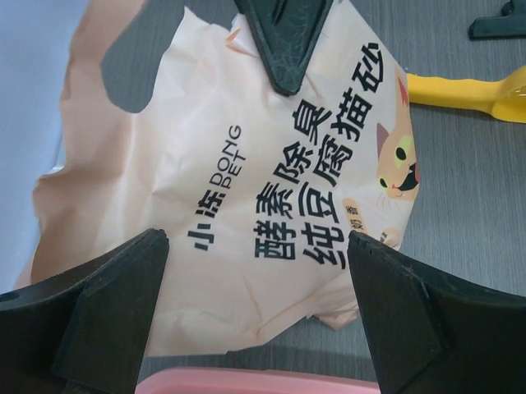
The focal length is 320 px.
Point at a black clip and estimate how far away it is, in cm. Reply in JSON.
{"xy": [510, 25], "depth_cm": 34.1}
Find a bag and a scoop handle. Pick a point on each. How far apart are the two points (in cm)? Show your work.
Bag: pixel (256, 178), depth ≈ 17.0 cm
Scoop handle: pixel (475, 94), depth ≈ 30.9 cm
Gap across the image ≈ 22.8 cm
Depth gap = 30.9 − 17.0 = 13.9 cm
Straight-line distance = √(gap across the image² + depth gap²) = √(22.8² + 13.9²) = 26.7 cm
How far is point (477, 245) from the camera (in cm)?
31.0
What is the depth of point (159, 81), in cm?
15.7
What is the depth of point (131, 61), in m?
0.46
